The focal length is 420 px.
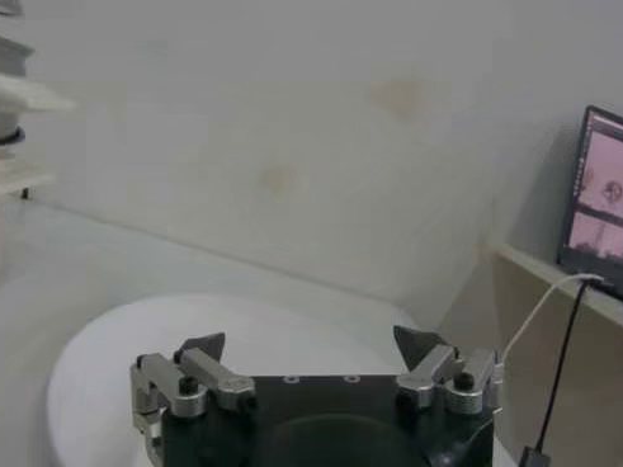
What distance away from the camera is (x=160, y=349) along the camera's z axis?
36.5 centimetres

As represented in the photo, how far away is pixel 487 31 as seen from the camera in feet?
2.13

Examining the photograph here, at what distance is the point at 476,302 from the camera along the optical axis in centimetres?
75.9

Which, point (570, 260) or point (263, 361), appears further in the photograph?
point (570, 260)

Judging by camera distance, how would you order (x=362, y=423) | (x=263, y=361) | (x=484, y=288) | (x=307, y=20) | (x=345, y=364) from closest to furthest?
(x=362, y=423) → (x=263, y=361) → (x=345, y=364) → (x=307, y=20) → (x=484, y=288)

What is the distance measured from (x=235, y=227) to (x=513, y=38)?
0.52 metres

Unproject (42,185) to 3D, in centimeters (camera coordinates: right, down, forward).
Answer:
(-40.9, -7.2, 61.3)

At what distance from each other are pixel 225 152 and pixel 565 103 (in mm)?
551

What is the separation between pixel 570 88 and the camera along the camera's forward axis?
688 mm

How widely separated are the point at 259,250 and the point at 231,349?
0.29 metres

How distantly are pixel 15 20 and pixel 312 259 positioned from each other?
1.816 ft

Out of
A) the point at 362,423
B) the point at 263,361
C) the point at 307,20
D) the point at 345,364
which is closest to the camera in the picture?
the point at 362,423

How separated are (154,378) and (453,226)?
639 millimetres

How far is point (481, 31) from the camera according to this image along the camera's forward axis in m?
0.65

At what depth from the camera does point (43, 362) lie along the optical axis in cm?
31.3

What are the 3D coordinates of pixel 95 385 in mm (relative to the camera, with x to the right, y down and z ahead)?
(-155, 109, 289)

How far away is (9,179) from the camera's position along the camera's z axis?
286mm

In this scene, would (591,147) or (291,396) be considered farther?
(591,147)

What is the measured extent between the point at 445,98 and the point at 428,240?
0.752ft

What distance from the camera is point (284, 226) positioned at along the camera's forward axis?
677 millimetres

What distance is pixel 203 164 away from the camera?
0.64 metres

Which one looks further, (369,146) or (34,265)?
(369,146)

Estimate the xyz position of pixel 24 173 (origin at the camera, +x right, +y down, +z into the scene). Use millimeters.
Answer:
(-218, -46, 306)
